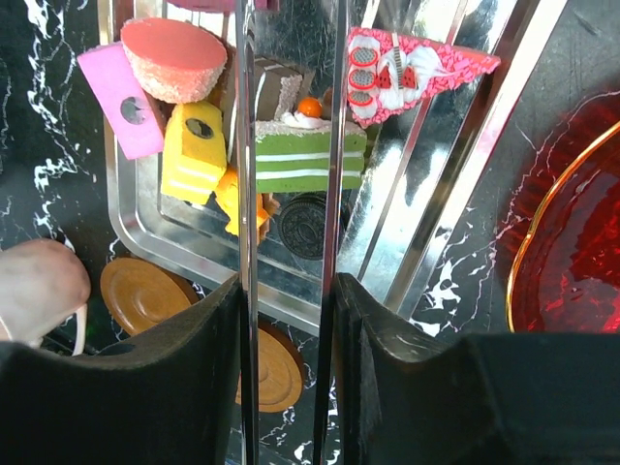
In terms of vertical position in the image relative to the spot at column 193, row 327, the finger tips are further up.
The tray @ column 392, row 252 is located 5.0 inches from the end effector's fingertips.
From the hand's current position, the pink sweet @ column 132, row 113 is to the left.
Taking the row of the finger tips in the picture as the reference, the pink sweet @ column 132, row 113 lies above it.
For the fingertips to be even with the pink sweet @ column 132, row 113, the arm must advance 5.0 inches.
